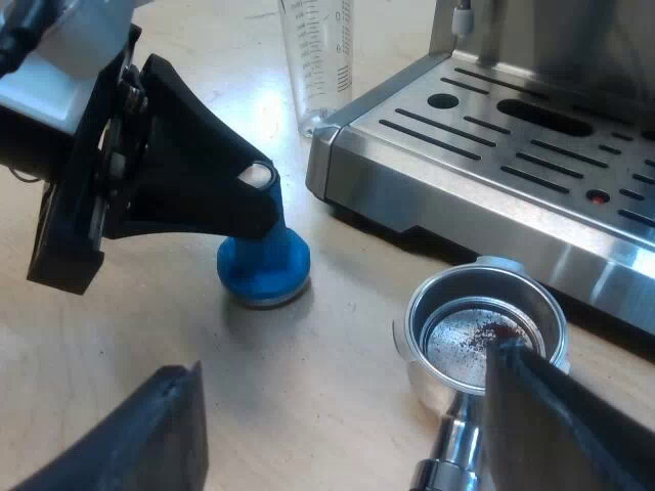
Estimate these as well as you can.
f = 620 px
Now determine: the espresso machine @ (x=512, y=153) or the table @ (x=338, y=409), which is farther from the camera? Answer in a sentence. Depth comparison of the espresso machine @ (x=512, y=153) and the table @ (x=338, y=409): the farther is the espresso machine.
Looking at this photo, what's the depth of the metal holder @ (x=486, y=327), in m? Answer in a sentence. The distance between the lens and the metal holder @ (x=486, y=327) is 0.255 metres.
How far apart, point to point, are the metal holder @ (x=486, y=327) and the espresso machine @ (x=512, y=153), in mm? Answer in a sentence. A string stretched from the metal holder @ (x=486, y=327) to the espresso machine @ (x=512, y=153) would measure 117 millimetres.
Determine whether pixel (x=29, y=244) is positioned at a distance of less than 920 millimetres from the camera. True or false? true
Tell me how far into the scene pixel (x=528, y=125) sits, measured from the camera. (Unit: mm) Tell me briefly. Looking through the camera, pixel (x=528, y=125) is about 351 millimetres away.
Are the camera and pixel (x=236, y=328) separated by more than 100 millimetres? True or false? true
